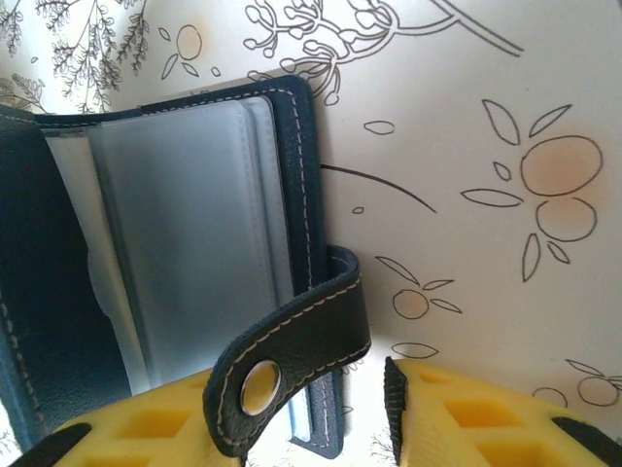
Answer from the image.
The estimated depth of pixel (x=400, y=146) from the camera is 8.2 centimetres.
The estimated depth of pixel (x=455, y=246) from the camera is 8.2 centimetres.
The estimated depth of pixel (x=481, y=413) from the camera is 7.1 centimetres.
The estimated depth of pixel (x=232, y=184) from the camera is 9.7 centimetres.
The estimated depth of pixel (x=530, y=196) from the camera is 7.2 centimetres.
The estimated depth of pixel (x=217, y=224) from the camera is 10.2 centimetres.
